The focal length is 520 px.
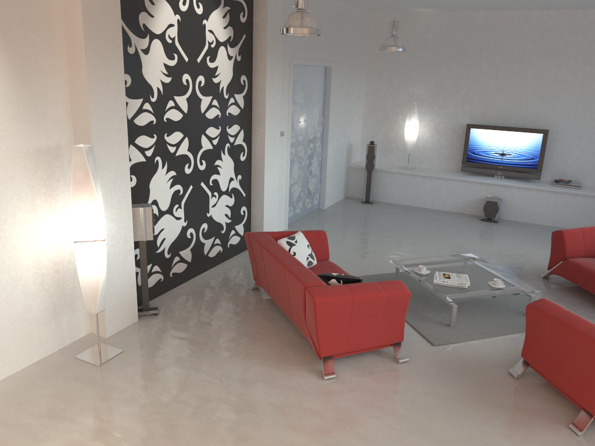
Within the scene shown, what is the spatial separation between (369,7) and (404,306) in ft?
21.6

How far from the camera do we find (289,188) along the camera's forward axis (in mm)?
7887

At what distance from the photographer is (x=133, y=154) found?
4.88m

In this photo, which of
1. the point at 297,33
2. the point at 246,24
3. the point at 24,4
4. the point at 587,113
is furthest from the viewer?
the point at 587,113

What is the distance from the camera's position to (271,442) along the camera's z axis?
343 cm

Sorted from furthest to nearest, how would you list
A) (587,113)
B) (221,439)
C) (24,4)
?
(587,113) > (24,4) > (221,439)

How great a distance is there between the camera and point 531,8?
842 cm

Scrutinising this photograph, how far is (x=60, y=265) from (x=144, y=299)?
3.21ft

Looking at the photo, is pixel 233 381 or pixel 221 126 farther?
pixel 221 126

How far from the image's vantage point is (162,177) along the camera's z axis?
17.4ft

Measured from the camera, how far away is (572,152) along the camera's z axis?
891 cm

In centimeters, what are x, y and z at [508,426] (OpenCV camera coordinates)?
(150, 145, 367)

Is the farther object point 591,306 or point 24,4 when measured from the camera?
point 591,306

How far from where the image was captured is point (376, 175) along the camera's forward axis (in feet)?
32.7

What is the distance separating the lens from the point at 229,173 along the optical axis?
6.38 meters

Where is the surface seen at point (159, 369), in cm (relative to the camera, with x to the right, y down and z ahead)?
(-113, 119, 421)

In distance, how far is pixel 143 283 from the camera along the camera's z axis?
503 cm

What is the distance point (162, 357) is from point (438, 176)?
6549 millimetres

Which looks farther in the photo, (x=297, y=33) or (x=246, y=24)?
(x=246, y=24)

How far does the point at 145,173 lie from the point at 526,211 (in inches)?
263

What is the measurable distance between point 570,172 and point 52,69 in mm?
8349

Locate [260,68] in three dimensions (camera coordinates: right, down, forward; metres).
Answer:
(-0.47, -1.93, 6.43)

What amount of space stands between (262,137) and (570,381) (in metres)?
4.39
